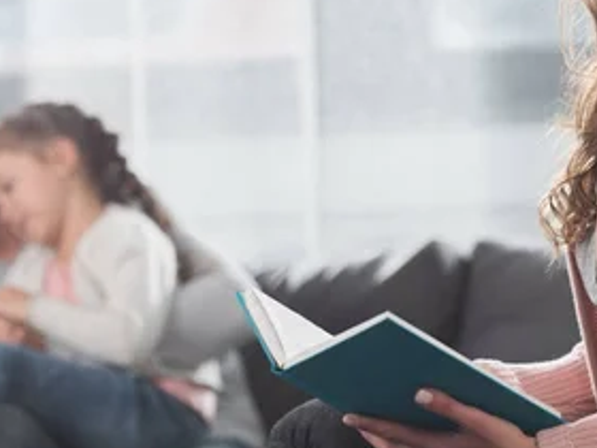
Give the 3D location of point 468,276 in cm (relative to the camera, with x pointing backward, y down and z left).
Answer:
(-496, 8, -27)

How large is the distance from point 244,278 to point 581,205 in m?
1.77

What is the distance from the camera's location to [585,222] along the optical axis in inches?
127

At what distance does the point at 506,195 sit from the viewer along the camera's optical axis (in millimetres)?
5710

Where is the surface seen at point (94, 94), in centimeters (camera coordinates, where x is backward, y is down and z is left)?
(-581, -24, 37)

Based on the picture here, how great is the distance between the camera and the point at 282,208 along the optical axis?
5.81 metres

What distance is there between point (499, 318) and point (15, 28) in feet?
4.72

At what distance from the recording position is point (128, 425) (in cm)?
468

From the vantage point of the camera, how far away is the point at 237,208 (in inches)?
229

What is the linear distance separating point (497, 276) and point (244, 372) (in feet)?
1.48

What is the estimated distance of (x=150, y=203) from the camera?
4994mm

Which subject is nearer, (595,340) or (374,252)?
(595,340)

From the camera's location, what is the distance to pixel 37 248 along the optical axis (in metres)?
5.03

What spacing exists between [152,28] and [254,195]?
0.36 meters

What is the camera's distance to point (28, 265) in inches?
198

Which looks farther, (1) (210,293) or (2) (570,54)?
(1) (210,293)

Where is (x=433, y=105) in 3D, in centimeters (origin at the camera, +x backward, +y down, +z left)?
(-571, -21, -24)

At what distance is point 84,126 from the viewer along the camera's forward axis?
503 centimetres

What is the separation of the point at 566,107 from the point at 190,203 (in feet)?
2.38

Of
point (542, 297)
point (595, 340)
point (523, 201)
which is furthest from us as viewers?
point (523, 201)

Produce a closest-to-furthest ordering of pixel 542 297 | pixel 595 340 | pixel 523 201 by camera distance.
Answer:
pixel 595 340 < pixel 542 297 < pixel 523 201

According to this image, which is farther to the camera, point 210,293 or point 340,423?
point 210,293

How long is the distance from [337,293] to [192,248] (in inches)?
9.6
